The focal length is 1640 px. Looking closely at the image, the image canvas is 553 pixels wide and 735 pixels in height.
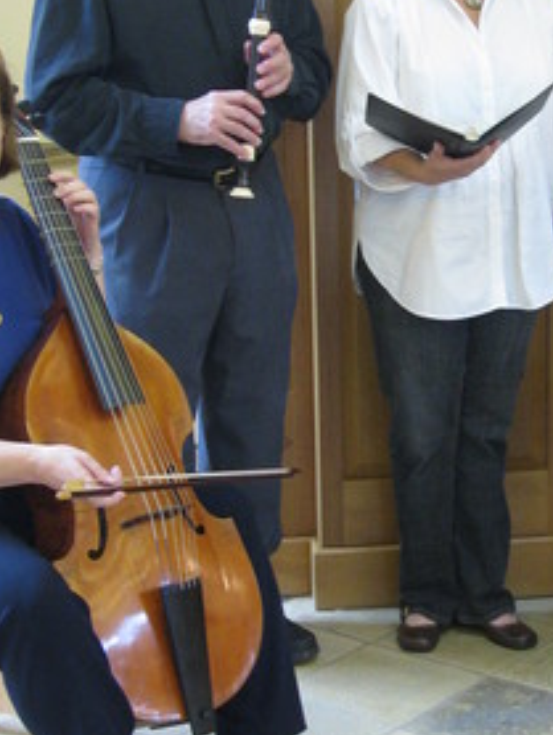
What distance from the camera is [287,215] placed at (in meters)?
3.18

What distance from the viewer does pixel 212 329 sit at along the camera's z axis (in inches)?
122

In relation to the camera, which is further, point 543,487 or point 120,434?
point 543,487

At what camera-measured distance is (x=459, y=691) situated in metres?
3.16

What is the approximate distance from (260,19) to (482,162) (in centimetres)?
55

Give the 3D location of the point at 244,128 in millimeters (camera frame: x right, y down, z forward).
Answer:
(-56, -424, 2905)

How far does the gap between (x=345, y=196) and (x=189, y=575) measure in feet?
4.28

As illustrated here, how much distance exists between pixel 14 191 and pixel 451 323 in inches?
128

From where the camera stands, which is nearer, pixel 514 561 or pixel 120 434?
pixel 120 434

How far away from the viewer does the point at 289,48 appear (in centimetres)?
316

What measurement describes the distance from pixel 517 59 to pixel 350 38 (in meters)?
0.33

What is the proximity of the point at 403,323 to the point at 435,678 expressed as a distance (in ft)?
2.30

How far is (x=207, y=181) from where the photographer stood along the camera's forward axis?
3.03 metres

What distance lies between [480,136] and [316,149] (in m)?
0.51

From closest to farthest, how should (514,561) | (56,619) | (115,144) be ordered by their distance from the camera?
(56,619) → (115,144) → (514,561)

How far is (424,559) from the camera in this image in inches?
134

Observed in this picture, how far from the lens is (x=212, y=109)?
2.88 metres

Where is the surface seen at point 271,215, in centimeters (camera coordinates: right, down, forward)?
(-1, -29, 311)

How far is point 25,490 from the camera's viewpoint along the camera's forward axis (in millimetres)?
2544

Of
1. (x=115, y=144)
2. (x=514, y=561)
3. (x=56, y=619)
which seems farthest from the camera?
(x=514, y=561)

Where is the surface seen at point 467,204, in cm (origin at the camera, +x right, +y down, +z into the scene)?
(38, -32, 322)

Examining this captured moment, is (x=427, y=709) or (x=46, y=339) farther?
(x=427, y=709)

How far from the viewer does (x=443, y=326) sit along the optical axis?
3251 mm
